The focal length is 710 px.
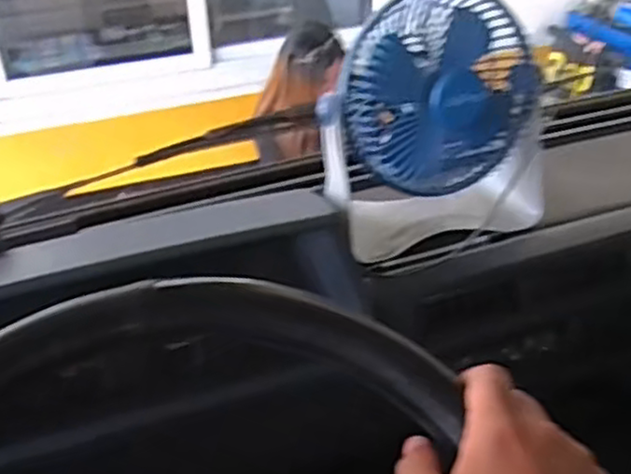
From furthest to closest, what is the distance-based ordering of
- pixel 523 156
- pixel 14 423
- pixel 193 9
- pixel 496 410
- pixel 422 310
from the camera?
pixel 193 9 → pixel 523 156 → pixel 422 310 → pixel 14 423 → pixel 496 410

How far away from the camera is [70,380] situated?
1.841 ft

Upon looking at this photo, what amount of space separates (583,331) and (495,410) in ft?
1.239

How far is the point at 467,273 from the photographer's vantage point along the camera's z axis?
60.2cm

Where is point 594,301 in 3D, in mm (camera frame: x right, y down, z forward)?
(258, 60, 661)

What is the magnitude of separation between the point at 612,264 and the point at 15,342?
50.1cm

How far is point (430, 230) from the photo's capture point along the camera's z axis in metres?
0.658

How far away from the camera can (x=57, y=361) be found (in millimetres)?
369

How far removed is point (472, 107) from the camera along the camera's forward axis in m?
0.594

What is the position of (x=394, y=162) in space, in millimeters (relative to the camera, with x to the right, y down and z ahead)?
(67, -63, 609)

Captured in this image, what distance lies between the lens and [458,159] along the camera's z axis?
629 mm

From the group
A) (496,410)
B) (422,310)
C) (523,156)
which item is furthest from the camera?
(523,156)

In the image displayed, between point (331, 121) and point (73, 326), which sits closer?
point (73, 326)

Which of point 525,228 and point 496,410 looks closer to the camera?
point 496,410

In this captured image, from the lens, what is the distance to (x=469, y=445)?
0.348 m

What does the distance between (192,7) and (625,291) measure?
2.449 meters

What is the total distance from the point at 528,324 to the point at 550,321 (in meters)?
0.022

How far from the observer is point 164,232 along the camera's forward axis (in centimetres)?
63.1

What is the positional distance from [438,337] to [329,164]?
177 mm

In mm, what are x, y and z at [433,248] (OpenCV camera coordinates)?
(105, 10, 635)

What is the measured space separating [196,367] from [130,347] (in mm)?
58

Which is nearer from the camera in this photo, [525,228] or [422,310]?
[422,310]

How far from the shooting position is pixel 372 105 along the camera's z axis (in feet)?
1.971
